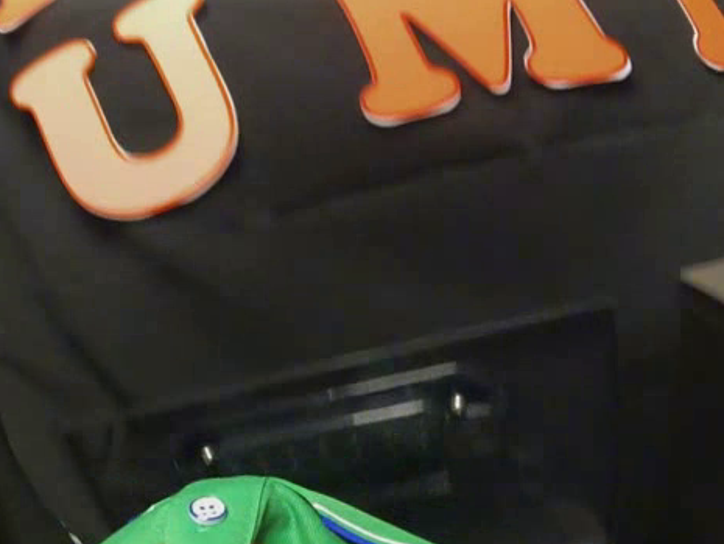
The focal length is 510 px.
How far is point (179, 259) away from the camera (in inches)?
26.42

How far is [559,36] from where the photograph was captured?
59.6 cm

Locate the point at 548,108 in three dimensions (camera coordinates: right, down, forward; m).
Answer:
(0.261, -0.248, 0.617)

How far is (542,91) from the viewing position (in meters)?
0.613

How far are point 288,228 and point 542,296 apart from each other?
35.1 cm

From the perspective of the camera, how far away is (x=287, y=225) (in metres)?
0.657

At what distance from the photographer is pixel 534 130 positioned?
623mm

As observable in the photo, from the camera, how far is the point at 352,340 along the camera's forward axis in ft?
2.229

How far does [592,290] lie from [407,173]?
305 millimetres

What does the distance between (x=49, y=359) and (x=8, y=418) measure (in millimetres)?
137

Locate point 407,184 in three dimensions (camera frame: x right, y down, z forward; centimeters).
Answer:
(6.1, -12.6, 64.2)

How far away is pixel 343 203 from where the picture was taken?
64.9cm

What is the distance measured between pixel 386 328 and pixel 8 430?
62.5 cm

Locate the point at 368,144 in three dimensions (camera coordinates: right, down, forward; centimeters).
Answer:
(1.5, -18.5, 63.5)

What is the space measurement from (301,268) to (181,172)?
0.723ft

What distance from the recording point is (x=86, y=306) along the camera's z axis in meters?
0.689

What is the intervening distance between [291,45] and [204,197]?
0.265 m

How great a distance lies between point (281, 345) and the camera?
685 millimetres
